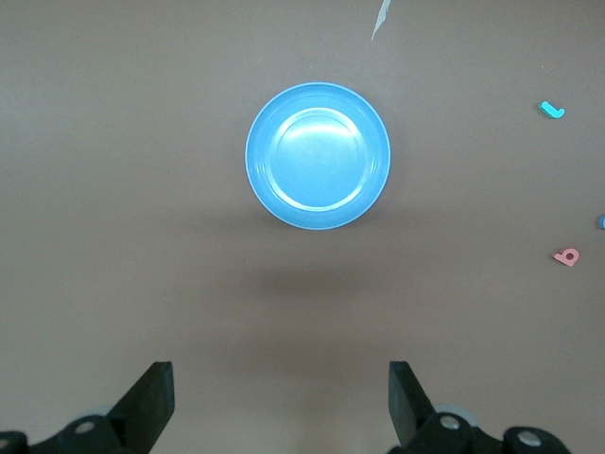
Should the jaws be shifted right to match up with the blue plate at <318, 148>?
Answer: yep
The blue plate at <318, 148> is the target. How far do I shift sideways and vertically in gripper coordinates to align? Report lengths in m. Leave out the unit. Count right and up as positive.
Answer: (0.027, 0.146)
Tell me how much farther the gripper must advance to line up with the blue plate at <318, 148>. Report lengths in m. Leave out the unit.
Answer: 0.364
